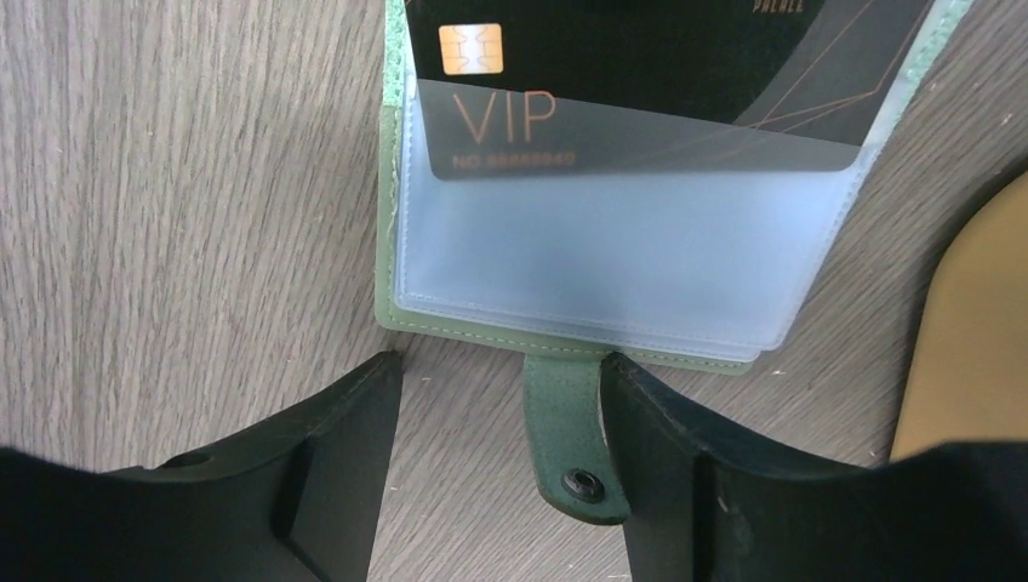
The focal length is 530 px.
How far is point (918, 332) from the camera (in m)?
0.141
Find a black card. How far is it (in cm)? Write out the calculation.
Position in the image: (572, 85)
Endpoints: (418, 89), (887, 89)
Size in pixels = 887 − 418 = 469 px
Real size ≈ 8.9 cm
Depth = focal length × real size ÷ size in pixels = 530 × 8.9 ÷ 469 = 10.1 cm
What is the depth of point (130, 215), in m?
0.123
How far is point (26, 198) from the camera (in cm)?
12.1
